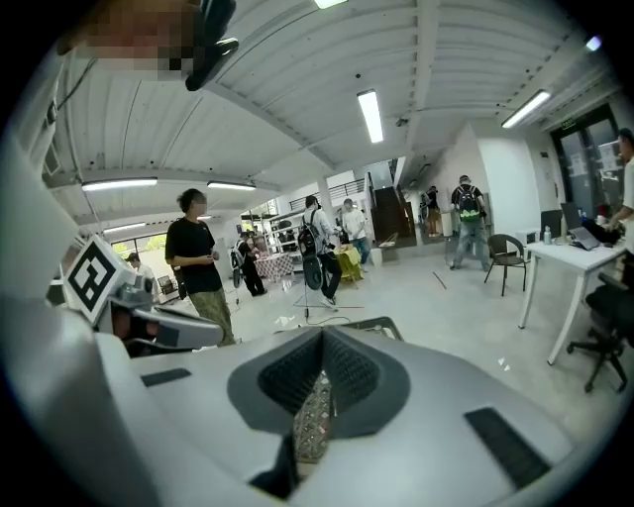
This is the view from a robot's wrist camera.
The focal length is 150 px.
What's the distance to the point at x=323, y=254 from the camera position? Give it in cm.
That's 195.9 cm.
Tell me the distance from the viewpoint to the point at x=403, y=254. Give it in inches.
The camera is 139.6 in from the point at x=403, y=254.
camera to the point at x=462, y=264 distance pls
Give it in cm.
About 222.0 cm from the camera.
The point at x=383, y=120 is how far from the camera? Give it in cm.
Depth: 204.2 cm.
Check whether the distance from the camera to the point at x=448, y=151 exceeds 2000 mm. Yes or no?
yes
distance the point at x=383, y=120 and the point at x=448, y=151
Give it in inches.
91.4 in
